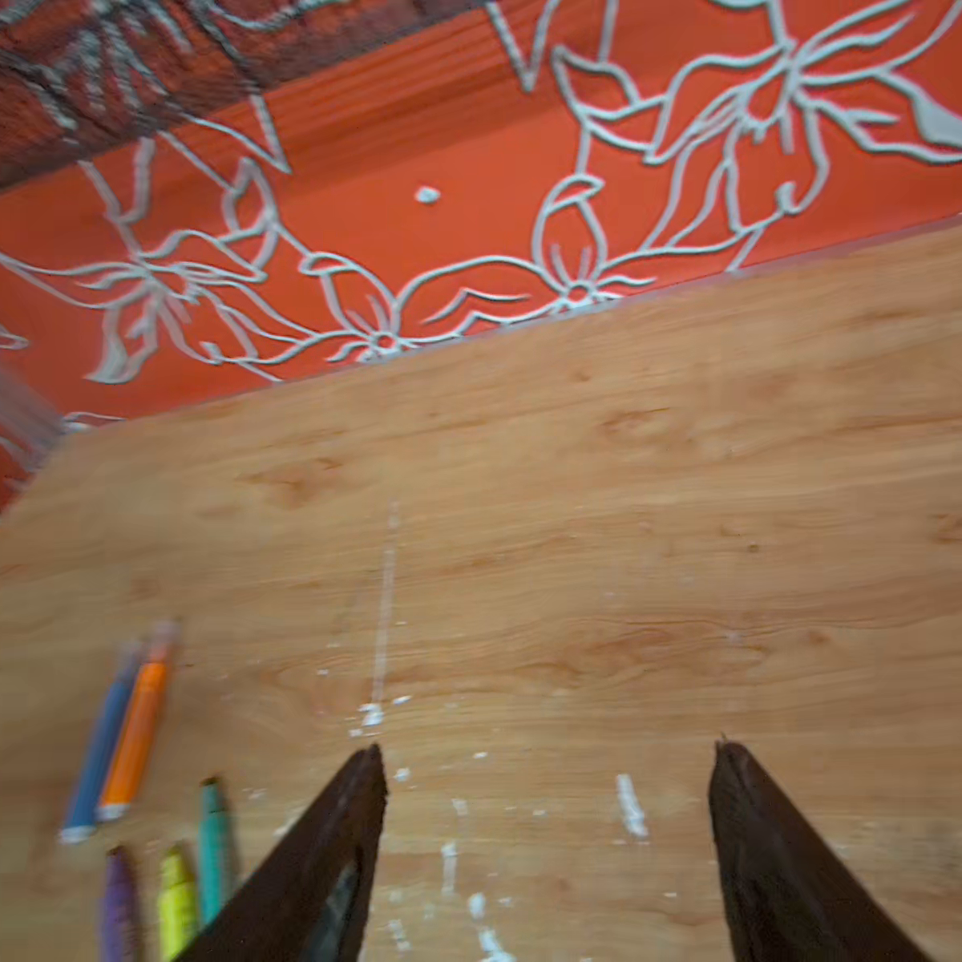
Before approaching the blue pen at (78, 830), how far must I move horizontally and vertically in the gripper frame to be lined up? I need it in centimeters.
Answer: Go 30.7 centimeters to the left and 27.3 centimeters down.
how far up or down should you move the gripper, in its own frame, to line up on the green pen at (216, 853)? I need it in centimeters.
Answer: Go 24.8 centimeters down.
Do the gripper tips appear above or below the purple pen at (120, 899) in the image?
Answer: The gripper tips appear above the purple pen at (120, 899) in the image.
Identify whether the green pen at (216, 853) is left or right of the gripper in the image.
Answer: It's left for the green pen at (216, 853).
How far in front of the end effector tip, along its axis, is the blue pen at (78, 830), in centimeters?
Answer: 15.7 centimeters.
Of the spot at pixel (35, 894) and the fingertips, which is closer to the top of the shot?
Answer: The fingertips are nearer the top of the shot than the spot at pixel (35, 894).
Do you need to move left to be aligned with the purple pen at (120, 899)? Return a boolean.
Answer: true
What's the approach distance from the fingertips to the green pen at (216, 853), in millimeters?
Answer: Roughly 128 millimeters ahead of the tips.
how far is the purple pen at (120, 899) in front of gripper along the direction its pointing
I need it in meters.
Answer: Around 0.118 meters to go.
